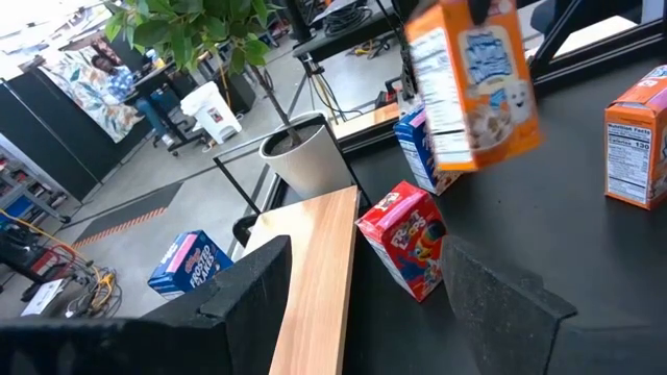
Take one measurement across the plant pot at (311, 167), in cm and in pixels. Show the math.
Actual span ~ 10.9 cm
Opposite edges: (275, 171), (334, 146)
Apparent span = sqrt((334 - 275)**2 + (171 - 146)**2) = 64 px
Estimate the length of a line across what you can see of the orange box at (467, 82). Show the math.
Actual span ~ 8.1 cm
Opposite edges: (421, 93), (527, 70)
Apparent span = sqrt((527 - 421)**2 + (93 - 70)**2) = 108 px
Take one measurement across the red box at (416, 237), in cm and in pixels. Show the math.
Actual span ~ 7.6 cm
Opposite edges: (383, 261), (441, 220)
Apparent span = sqrt((441 - 383)**2 + (261 - 220)**2) = 71 px
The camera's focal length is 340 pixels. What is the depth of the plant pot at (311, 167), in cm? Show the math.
Depth = focal length * actual span / apparent span = 340 * 10.9 / 64 = 57.9 cm
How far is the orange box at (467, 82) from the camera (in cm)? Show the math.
Depth = focal length * actual span / apparent span = 340 * 8.1 / 108 = 25.5 cm
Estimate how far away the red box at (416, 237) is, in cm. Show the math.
Depth = focal length * actual span / apparent span = 340 * 7.6 / 71 = 36.4 cm
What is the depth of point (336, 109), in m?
1.337
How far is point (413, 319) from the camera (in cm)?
37.9
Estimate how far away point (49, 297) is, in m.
2.653
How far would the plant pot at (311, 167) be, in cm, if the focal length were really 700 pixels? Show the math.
Depth = focal length * actual span / apparent span = 700 * 10.9 / 64 = 119.2 cm
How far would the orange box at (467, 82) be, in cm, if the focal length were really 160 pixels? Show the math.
Depth = focal length * actual span / apparent span = 160 * 8.1 / 108 = 12.0 cm
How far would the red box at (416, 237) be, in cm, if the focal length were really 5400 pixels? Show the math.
Depth = focal length * actual span / apparent span = 5400 * 7.6 / 71 = 578.0 cm
